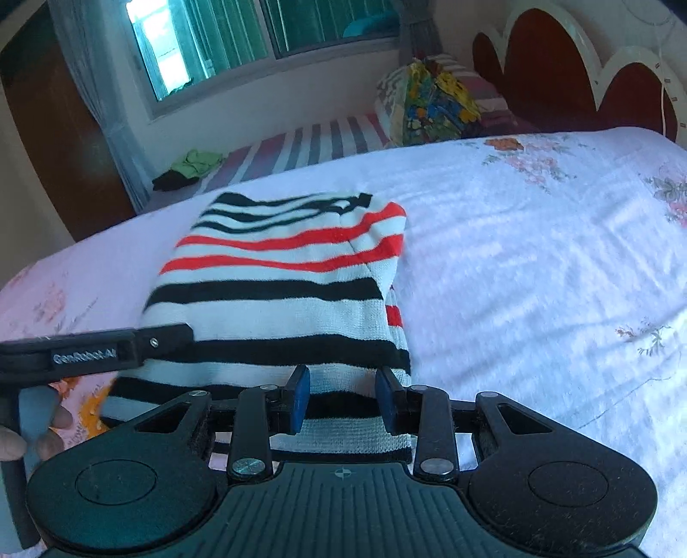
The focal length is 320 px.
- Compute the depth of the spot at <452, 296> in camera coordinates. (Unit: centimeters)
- Looks like 23 centimeters.
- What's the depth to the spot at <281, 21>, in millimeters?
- About 1311 millimeters from the camera.
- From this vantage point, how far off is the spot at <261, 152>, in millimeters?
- 1464 millimeters.
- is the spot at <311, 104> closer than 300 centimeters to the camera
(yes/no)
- yes
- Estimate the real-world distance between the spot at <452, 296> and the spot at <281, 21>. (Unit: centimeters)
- approx 194 centimeters
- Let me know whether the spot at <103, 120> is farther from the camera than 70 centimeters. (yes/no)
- yes
